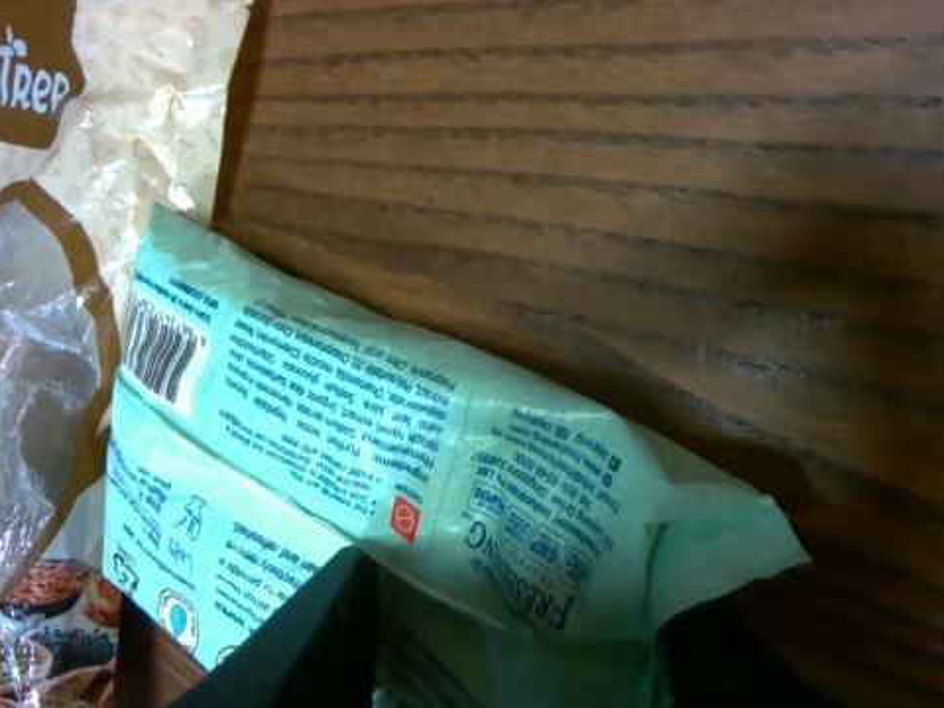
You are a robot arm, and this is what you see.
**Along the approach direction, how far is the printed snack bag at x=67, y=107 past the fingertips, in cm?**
7.9 cm

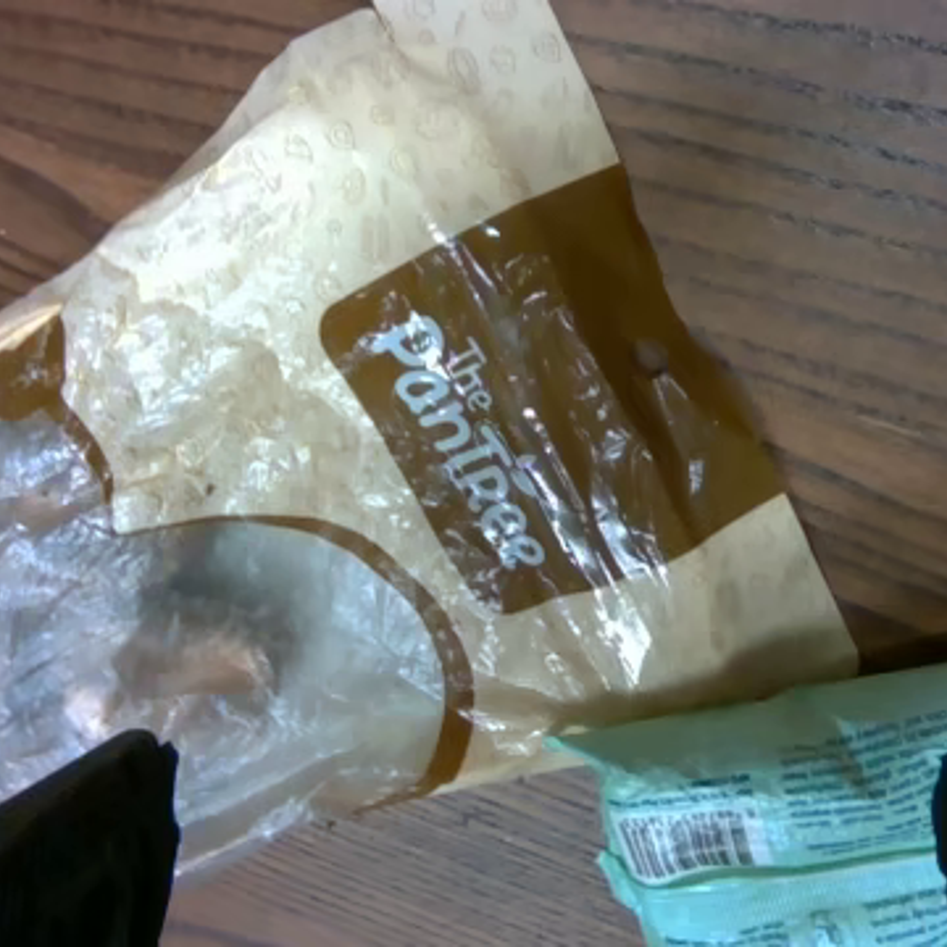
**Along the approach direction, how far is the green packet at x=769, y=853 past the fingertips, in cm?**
4.2 cm

